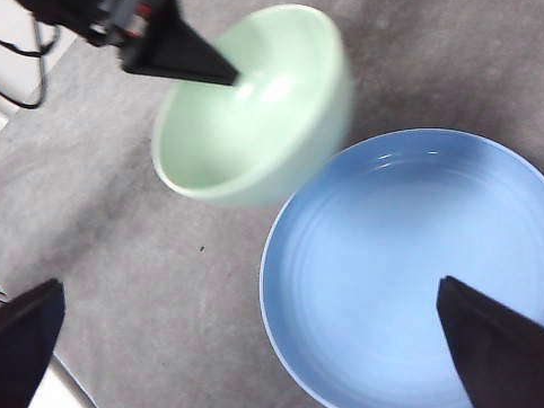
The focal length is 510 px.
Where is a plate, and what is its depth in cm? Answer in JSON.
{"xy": [422, 276], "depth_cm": 33.1}
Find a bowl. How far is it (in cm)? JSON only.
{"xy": [253, 111], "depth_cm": 39.6}
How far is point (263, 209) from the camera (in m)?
0.432
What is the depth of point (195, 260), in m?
0.443
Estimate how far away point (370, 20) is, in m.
0.487
